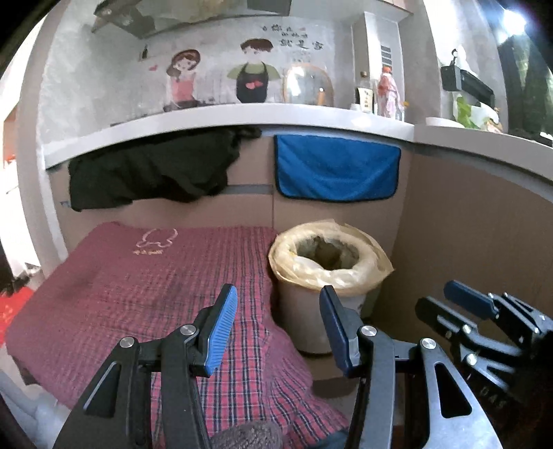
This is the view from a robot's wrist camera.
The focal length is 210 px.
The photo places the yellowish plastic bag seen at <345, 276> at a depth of 0.381 m.
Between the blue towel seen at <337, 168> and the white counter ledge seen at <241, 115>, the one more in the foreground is the white counter ledge.
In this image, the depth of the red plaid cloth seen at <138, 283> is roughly 0.346 m.
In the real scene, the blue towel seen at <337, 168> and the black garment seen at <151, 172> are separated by 0.492 m, point to point.
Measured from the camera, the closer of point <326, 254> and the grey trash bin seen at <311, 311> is the grey trash bin seen at <311, 311>.
